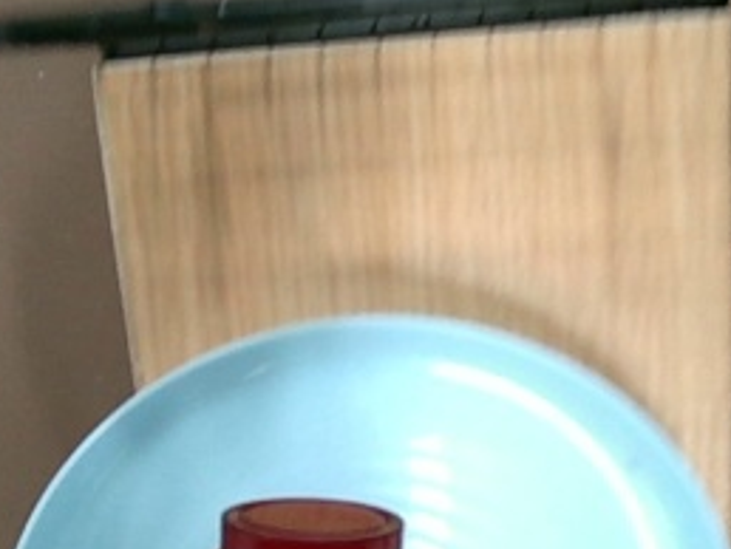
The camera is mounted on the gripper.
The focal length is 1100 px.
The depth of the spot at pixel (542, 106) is 26.0 centimetres.
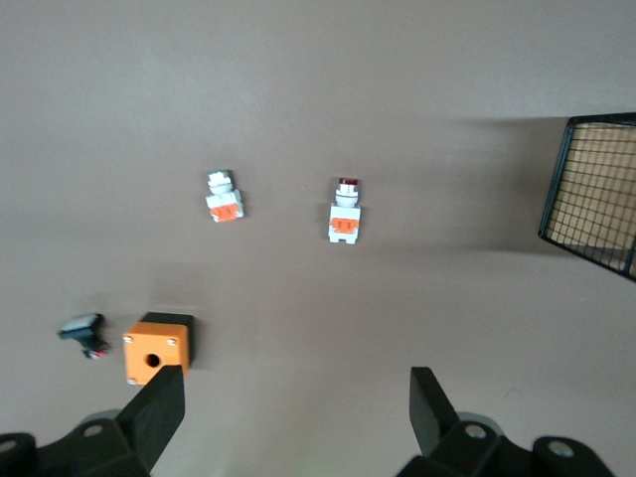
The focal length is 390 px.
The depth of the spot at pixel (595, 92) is 47.0 centimetres.
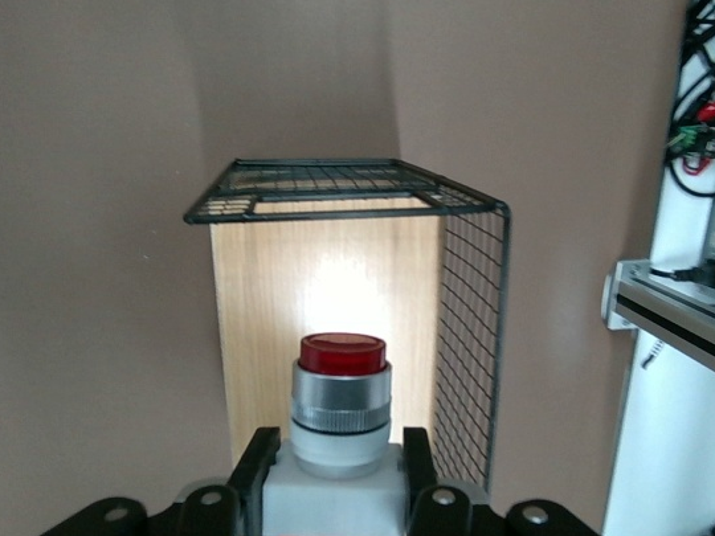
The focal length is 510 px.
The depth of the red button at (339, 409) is 13.0 centimetres.
